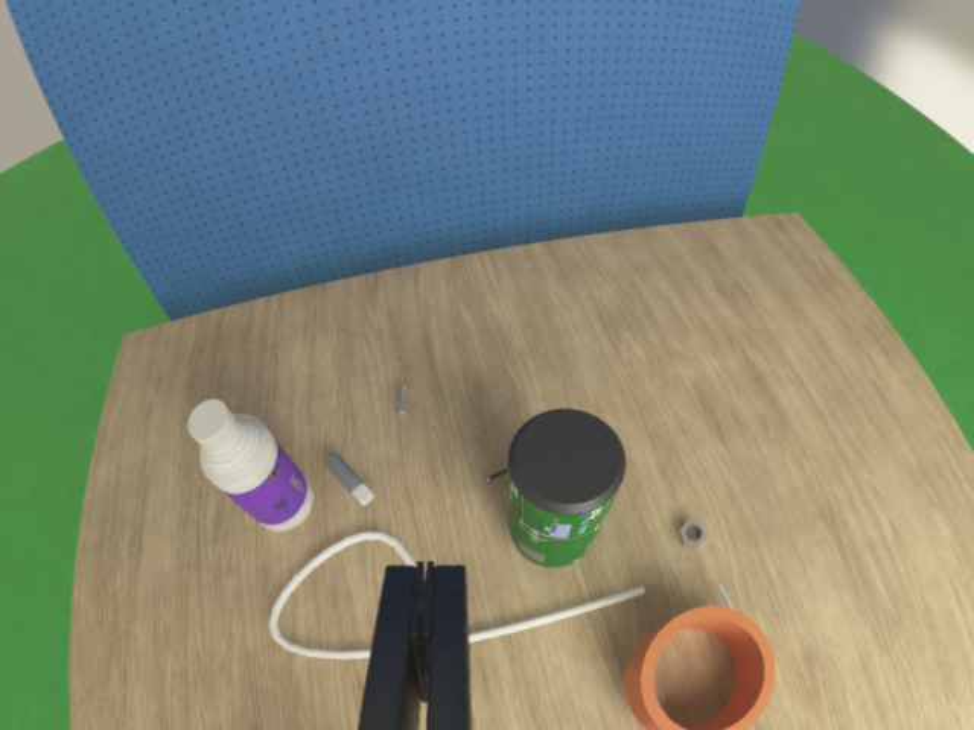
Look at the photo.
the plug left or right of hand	Left.
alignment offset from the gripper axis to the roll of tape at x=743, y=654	Right by 7.7 in and down by 7.6 in.
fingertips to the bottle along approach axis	7.5 in.
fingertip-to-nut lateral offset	Right by 6.8 in.
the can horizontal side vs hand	Right.
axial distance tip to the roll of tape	4.3 in.
